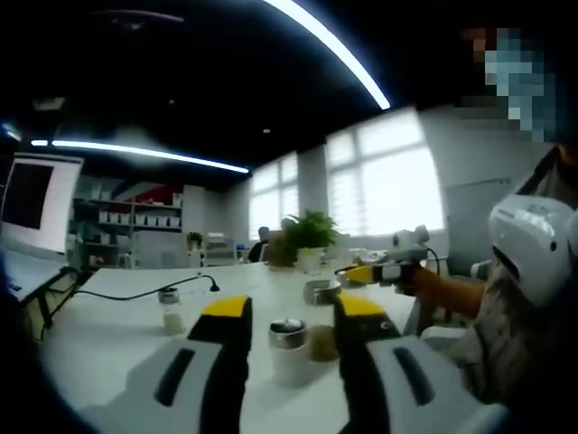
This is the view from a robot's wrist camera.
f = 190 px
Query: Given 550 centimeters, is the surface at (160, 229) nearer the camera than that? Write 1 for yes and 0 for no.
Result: 1
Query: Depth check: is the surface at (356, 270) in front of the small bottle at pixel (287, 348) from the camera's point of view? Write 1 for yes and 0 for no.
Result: 0
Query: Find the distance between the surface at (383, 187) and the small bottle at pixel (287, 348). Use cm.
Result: That's roughly 260.8 centimeters.
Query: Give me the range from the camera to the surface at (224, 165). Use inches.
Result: Around 157.6 inches.
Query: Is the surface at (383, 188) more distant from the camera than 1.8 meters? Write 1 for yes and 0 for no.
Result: 1
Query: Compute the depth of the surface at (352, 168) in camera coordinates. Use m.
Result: About 2.763 meters.
